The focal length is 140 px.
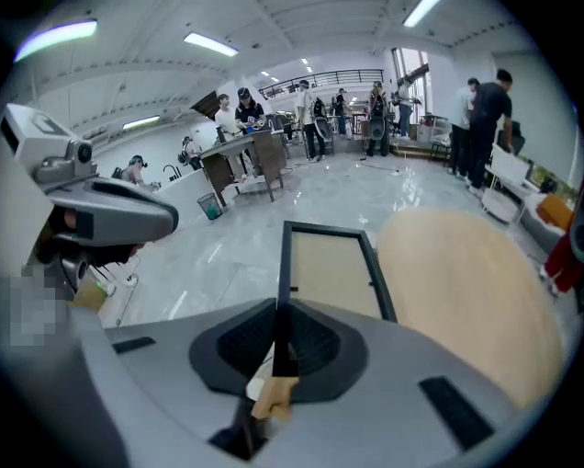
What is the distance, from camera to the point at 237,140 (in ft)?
3.71

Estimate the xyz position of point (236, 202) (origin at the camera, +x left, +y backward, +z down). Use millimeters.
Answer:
(759, -1786, -429)

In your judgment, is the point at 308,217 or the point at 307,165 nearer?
the point at 308,217

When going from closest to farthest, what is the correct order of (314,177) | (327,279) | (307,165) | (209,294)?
1. (327,279)
2. (209,294)
3. (314,177)
4. (307,165)

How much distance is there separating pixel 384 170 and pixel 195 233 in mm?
2685

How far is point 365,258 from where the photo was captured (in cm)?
13.9

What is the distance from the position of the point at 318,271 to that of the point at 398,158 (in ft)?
10.79

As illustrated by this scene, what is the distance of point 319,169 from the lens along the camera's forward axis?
7.158ft

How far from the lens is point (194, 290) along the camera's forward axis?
792 mm

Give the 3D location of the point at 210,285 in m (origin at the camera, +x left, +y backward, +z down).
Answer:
(0.537, -0.807, 0.346)

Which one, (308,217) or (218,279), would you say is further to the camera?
(308,217)

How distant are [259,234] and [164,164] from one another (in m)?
5.00

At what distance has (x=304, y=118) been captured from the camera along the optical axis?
7.276ft

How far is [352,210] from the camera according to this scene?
114.9cm

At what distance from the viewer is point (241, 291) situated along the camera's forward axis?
74.3 centimetres

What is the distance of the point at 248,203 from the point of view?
166.2 centimetres

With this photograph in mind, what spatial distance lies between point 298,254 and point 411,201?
1.51m

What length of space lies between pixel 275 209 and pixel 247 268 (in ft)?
2.40

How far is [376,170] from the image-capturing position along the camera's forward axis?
5.832 ft

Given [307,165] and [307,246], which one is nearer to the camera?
[307,246]

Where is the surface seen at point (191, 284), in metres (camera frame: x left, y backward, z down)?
(0.723, -0.832, 0.371)

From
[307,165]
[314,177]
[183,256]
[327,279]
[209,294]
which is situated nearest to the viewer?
[327,279]

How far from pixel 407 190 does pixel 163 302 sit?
244.4 cm
